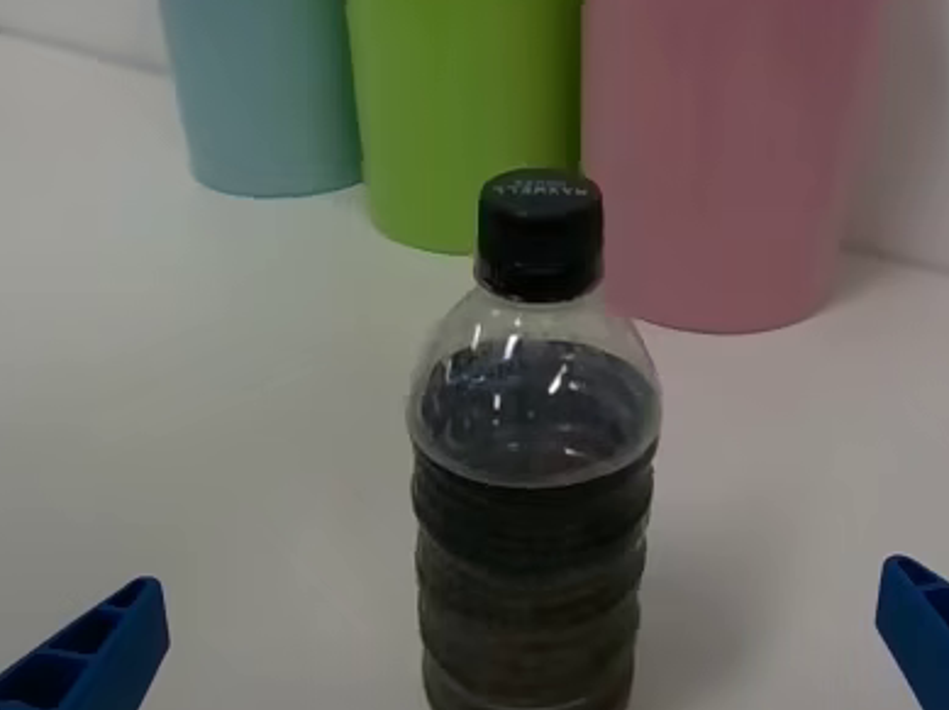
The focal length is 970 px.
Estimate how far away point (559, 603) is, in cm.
25.8
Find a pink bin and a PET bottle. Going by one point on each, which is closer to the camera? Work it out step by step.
Pink bin: at (745, 86), depth ≈ 45.5 cm
PET bottle: at (535, 491), depth ≈ 23.7 cm
Depths: 23.7 < 45.5
Answer: PET bottle
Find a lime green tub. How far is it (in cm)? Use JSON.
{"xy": [459, 35], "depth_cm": 53.2}
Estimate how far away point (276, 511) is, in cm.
40.2
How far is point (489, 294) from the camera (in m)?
0.237
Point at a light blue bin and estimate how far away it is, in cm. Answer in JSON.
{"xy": [250, 6], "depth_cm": 60.7}
